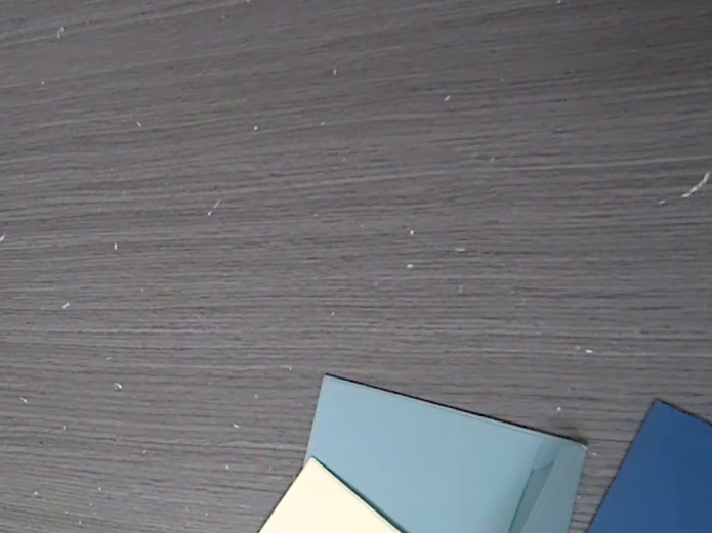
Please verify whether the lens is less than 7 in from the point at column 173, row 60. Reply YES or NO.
NO.

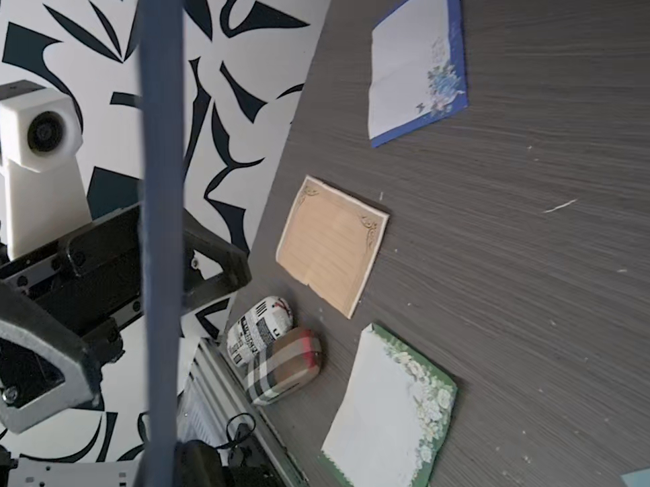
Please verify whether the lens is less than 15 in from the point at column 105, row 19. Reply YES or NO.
NO.

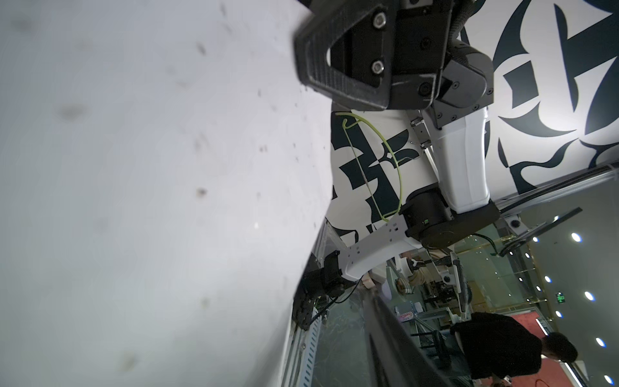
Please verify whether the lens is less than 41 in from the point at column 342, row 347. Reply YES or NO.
YES.

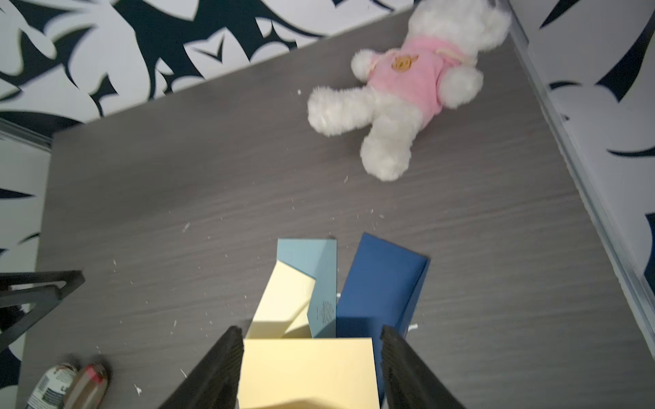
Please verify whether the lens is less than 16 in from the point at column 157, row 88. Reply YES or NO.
NO.

